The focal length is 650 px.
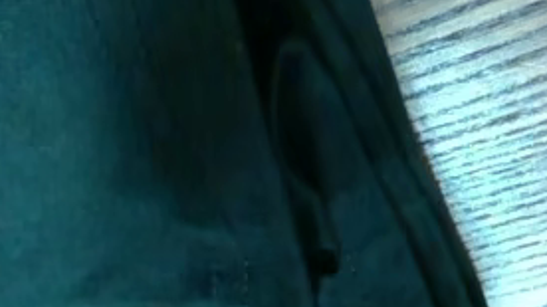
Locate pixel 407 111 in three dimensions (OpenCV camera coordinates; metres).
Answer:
(0.025, -0.008, 0.120)

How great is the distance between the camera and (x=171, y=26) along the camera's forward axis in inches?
4.29

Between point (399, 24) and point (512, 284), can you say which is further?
point (512, 284)

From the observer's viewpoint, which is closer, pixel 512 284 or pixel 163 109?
pixel 163 109

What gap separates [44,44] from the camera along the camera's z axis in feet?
0.364

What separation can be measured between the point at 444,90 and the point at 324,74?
2.3 cm

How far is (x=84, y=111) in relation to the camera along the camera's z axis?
0.118 meters

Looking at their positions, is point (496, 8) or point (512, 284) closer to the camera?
point (496, 8)

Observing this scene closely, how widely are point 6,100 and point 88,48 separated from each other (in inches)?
0.76

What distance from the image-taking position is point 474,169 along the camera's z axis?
0.127 meters

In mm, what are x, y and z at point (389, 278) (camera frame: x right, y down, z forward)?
(25, 27, 139)

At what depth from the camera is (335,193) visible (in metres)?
0.127

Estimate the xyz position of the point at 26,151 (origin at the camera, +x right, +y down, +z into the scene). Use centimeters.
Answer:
(-4.7, 0.0, 12.3)

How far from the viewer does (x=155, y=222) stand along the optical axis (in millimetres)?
132

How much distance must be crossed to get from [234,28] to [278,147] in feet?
0.080

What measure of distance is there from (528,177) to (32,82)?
0.096 meters

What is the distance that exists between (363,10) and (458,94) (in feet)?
0.080

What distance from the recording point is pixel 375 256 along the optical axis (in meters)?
0.136

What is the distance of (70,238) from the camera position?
0.441 feet

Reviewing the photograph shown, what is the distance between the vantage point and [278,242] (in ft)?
0.435

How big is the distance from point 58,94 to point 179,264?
4.4 centimetres
